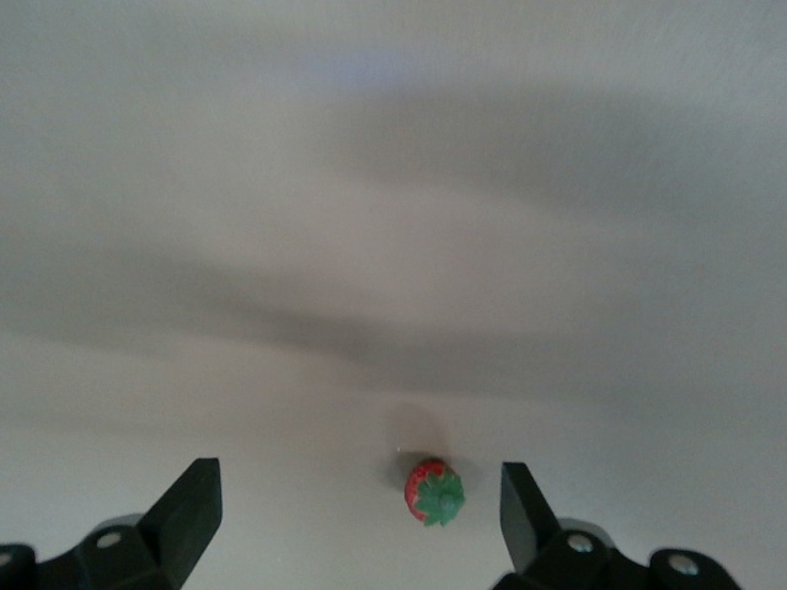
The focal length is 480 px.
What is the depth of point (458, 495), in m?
0.250
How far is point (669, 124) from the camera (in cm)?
18.1
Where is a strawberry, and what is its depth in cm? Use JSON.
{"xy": [433, 488], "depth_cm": 24.9}
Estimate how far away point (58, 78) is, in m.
0.173
